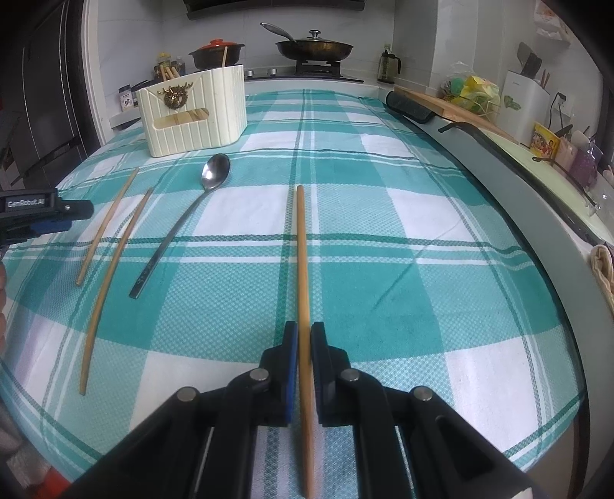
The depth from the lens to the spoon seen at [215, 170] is 21.9 centimeters.
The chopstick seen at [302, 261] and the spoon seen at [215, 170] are 14.5 centimeters apart.
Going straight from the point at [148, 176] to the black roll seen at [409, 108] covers 52.2 centimeters.
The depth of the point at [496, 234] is 18.6 centimeters.
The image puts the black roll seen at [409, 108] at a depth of 40.0 centimeters.
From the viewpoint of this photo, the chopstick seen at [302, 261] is 15.8 centimeters away.
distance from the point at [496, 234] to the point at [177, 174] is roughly 37.6 centimeters
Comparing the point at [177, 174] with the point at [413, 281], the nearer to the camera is the point at [413, 281].
